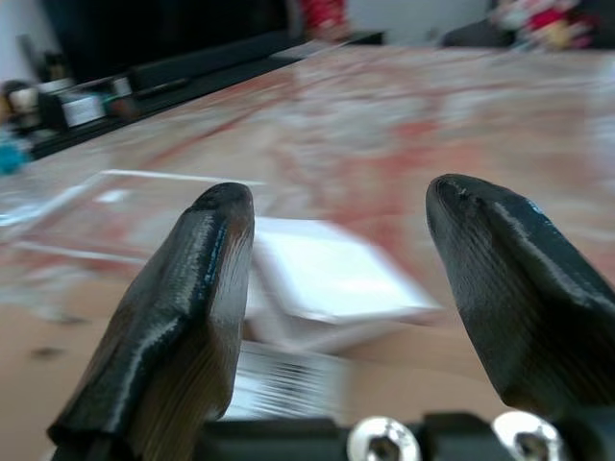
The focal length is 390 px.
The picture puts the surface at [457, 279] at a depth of 0.084 m.
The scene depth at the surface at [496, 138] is 0.350 m.
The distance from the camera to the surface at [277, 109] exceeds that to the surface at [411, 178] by 0.190 m.
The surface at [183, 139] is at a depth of 0.440 m.
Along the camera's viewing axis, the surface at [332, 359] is 0.159 m out.
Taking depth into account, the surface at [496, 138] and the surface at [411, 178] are 0.108 m apart.
